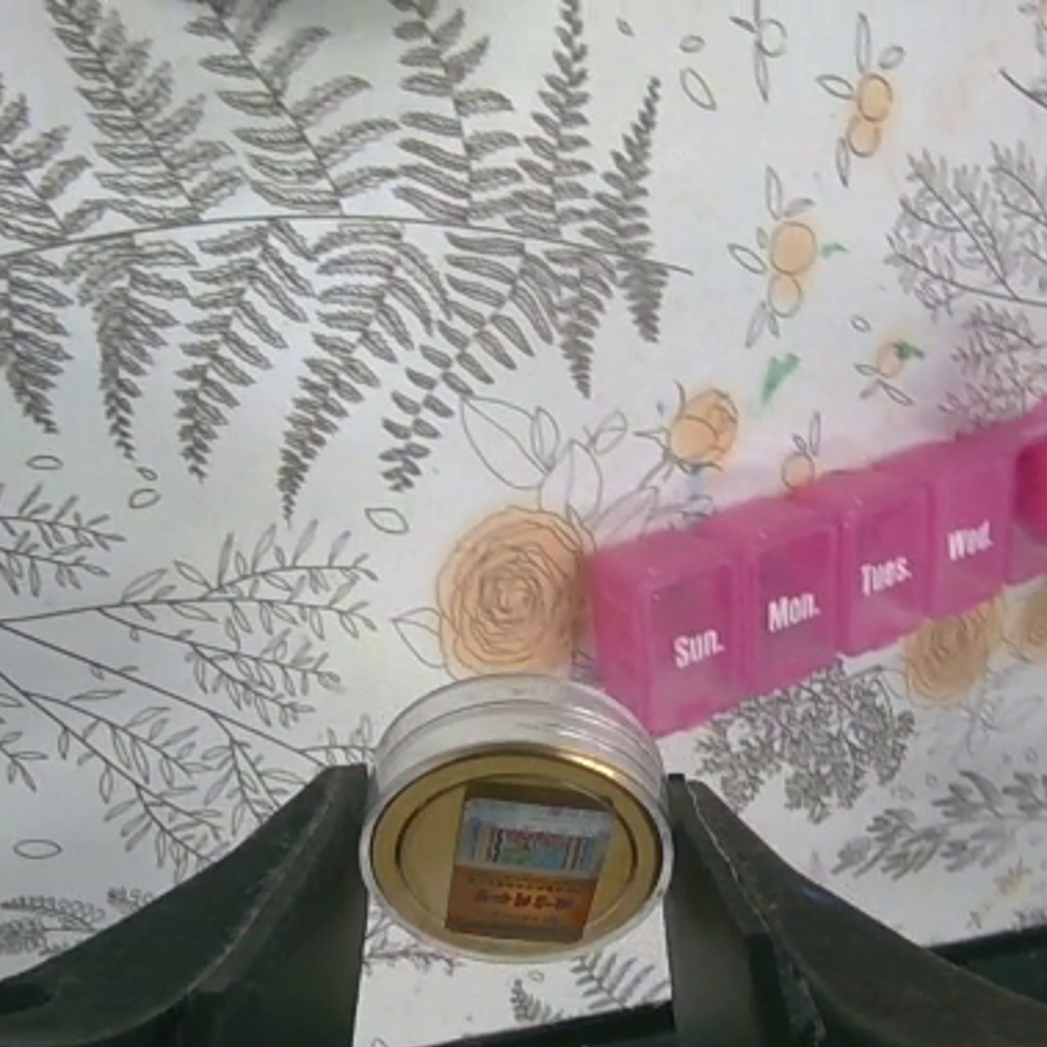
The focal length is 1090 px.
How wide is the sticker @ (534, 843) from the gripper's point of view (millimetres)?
18 millimetres, roughly.
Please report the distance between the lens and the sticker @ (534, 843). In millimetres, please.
Around 133 millimetres.
